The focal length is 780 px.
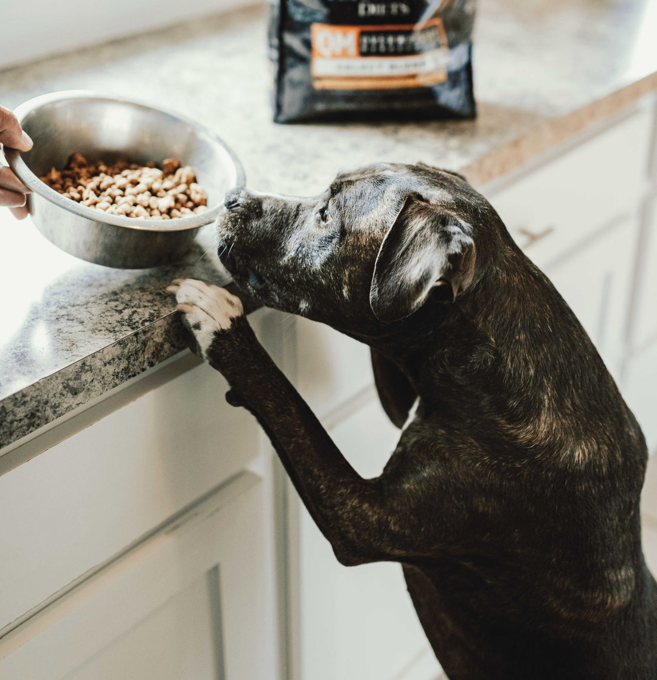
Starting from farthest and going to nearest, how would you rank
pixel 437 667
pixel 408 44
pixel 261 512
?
1. pixel 437 667
2. pixel 408 44
3. pixel 261 512

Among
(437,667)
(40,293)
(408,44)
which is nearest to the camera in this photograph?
(40,293)

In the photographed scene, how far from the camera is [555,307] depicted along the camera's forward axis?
1018 millimetres

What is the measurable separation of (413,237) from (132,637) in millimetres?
642

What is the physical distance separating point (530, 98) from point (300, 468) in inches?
38.9

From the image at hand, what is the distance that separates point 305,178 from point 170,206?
0.30m

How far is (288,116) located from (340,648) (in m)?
0.99

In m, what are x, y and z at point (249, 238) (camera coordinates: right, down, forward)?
(-0.10, -0.13, 1.00)

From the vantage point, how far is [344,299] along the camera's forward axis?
98cm

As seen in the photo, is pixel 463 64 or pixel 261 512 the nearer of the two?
pixel 261 512

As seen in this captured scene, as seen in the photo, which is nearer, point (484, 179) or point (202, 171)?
point (202, 171)

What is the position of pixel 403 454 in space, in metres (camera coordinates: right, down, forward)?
(0.10, 0.15, 1.02)

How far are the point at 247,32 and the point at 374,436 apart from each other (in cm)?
106

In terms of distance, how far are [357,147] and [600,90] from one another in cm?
58

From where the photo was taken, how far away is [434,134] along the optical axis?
4.69 ft

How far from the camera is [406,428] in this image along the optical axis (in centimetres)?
107

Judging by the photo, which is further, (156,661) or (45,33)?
(45,33)

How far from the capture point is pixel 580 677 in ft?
3.66

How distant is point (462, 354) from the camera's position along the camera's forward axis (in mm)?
974

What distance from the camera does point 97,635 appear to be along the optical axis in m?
0.97

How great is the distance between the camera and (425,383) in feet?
3.40

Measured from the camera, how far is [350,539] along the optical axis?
98 cm

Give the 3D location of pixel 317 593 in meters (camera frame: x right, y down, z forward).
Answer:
(-0.02, 0.44, 1.34)
